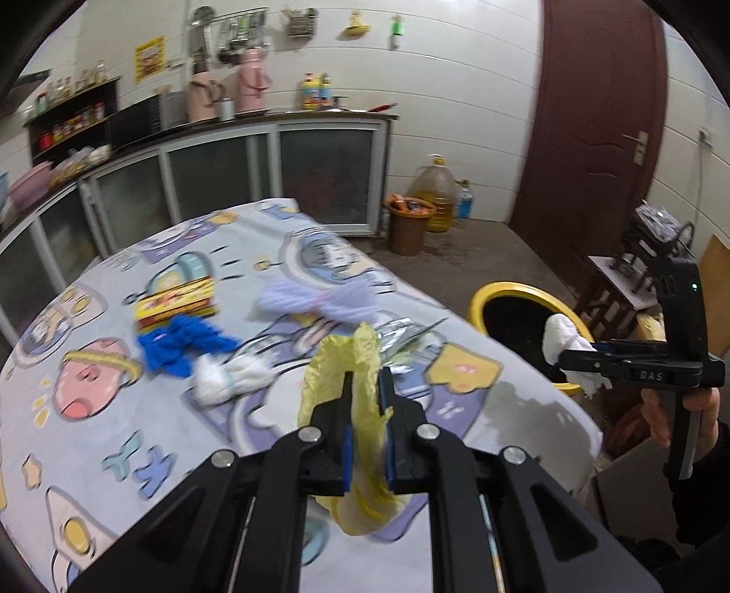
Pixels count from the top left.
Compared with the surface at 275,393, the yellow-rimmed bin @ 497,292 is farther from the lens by 24.1 cm.
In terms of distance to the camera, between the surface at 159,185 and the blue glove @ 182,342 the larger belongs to the surface at 159,185.
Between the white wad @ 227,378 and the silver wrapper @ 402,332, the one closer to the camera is the white wad.
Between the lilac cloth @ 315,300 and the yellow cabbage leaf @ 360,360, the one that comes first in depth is the yellow cabbage leaf.
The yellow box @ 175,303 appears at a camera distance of 30.6 cm.
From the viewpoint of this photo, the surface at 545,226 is 156.5 cm away.
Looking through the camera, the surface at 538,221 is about 163.1 cm away.
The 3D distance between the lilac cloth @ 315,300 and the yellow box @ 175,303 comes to 19.0 cm.
